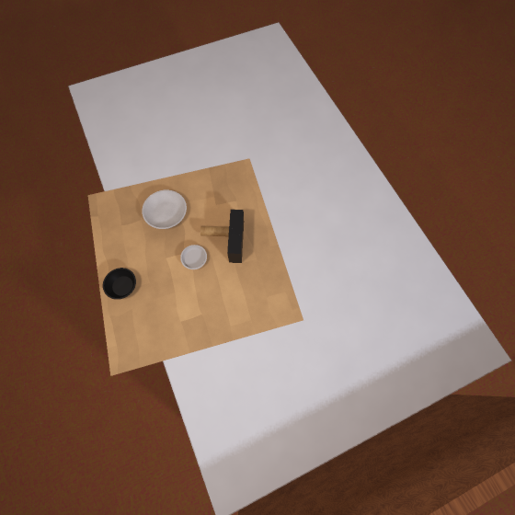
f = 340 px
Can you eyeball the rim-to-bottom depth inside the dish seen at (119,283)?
1.7 centimetres.
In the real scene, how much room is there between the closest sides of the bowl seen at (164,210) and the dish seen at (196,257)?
5.2 centimetres.
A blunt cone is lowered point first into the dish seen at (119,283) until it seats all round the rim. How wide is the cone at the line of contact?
5.6 centimetres.
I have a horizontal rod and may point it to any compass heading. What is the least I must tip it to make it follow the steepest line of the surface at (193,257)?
0°.
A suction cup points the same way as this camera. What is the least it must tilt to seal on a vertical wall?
69°.
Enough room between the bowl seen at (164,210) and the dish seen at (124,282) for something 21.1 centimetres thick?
No.
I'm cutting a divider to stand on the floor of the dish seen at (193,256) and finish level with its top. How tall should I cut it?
1.0 centimetres.
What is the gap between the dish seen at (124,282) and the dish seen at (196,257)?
8.9 centimetres.
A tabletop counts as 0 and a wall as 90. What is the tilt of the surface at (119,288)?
1°.
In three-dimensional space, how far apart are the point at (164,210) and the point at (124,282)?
17.0 centimetres.
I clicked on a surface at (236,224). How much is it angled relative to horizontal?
0°.
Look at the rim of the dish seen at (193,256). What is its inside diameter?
4.7 centimetres.
